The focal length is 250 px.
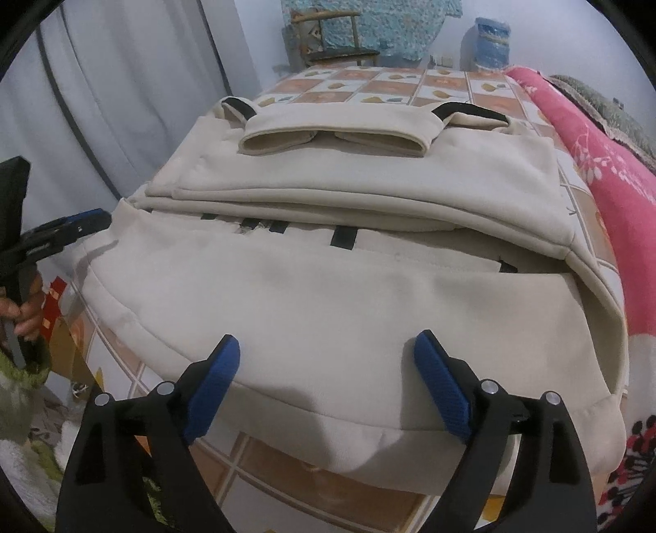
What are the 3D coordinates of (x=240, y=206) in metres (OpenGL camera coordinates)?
(-0.067, 0.052, -0.188)

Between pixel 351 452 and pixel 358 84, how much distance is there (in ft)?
1.742

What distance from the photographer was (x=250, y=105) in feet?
0.882

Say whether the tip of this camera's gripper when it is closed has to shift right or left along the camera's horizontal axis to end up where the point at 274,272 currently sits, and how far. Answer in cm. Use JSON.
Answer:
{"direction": "left", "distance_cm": 3.1}

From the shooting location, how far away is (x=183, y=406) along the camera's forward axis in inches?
2.50

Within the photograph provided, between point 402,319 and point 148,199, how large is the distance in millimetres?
290

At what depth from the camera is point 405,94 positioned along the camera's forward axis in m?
0.330

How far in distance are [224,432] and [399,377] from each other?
0.099 metres

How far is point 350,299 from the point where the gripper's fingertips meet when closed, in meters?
0.025

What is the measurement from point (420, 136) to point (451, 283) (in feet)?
0.433

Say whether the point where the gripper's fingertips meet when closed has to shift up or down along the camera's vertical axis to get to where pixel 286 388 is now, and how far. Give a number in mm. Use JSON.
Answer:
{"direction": "down", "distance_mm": 20}

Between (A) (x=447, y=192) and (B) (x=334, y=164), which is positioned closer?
(A) (x=447, y=192)

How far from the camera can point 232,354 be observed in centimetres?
10.3

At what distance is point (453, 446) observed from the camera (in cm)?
7.9

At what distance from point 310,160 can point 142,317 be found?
0.607ft

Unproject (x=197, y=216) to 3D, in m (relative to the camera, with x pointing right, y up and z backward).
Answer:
(-0.118, 0.051, -0.209)

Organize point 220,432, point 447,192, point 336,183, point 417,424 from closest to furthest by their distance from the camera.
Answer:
1. point 417,424
2. point 220,432
3. point 447,192
4. point 336,183

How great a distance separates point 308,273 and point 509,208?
0.416 feet

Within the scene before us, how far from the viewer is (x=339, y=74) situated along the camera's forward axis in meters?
0.446

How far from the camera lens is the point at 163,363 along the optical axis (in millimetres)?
117

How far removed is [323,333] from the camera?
126 millimetres

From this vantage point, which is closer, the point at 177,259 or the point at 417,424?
the point at 417,424

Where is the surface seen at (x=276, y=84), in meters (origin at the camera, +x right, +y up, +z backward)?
(-0.112, 0.428, -0.455)

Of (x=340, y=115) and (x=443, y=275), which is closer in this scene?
(x=443, y=275)

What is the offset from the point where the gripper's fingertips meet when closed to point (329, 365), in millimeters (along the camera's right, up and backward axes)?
(1, -9, 13)

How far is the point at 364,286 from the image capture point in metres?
0.139

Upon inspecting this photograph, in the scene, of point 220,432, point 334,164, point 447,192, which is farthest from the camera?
point 334,164
